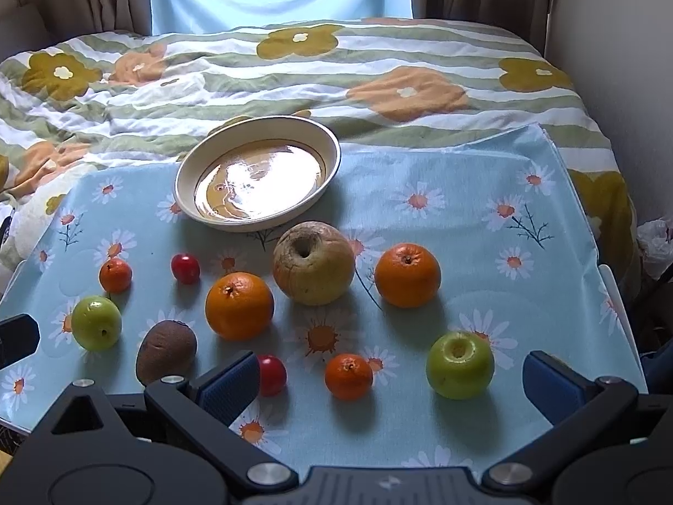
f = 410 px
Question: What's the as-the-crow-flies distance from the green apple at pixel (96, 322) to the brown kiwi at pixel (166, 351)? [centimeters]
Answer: 8.4 centimetres

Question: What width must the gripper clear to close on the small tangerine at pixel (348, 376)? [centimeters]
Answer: 3.7 centimetres

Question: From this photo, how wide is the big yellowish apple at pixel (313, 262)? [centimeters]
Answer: 6.9 centimetres

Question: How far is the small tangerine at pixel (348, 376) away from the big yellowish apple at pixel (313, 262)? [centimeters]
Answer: 9.4 centimetres

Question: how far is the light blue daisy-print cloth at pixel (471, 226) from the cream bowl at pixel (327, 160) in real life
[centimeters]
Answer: 18.4 centimetres

